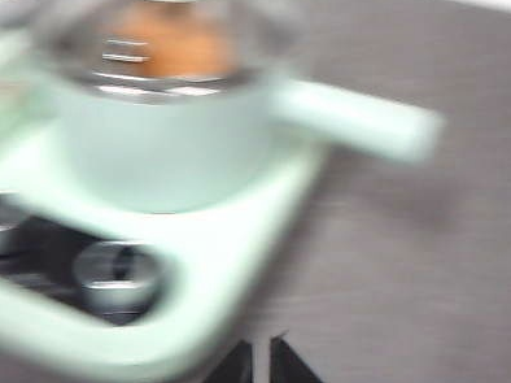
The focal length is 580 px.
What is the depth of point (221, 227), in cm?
33.7
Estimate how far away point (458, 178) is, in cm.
45.7
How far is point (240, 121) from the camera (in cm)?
31.5
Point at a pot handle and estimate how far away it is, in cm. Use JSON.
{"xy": [396, 130], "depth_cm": 30.9}
